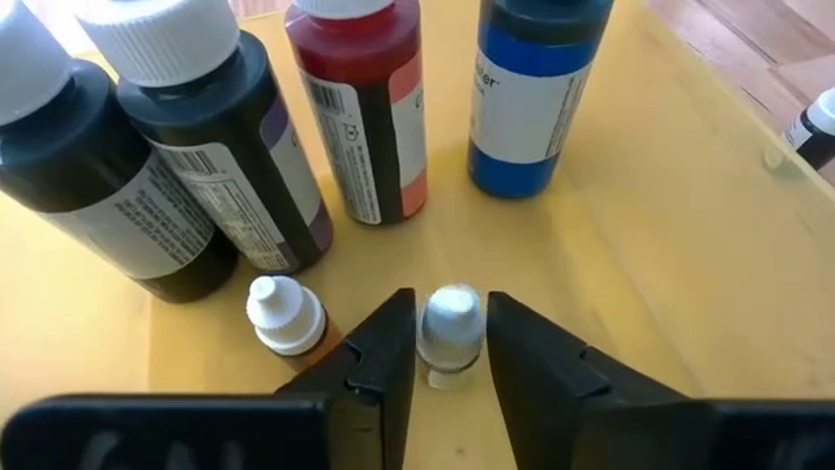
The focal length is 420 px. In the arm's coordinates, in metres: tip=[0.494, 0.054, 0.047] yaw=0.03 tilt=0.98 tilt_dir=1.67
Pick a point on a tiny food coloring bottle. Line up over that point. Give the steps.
Tiny food coloring bottle: at (452, 333)
Where the gripper would land: (459, 313)
Error right in the picture ≈ -0.002 m
Error up in the picture ≈ -0.009 m
Picture right, in the arm's axes = (cos(yaw), sin(yaw)) = (cos(0.03), sin(0.03)) = (1.000, 0.030)
Picture up, in the arm's axes = (-sin(yaw), cos(yaw)) = (-0.030, 1.000)
Move = error right · picture right + error up · picture up = -0.002 · (1.000, 0.030) + (-0.009) · (-0.030, 1.000) = (-0.002, -0.009) m
New position = tip + move = (0.494, 0.054) + (-0.002, -0.009) = (0.492, 0.045) m
Distance to move = √((-0.002)² + (-0.009)²) = 0.009 m
Already lined up (within 0.02 m)? 0.009 < 0.02, so yes
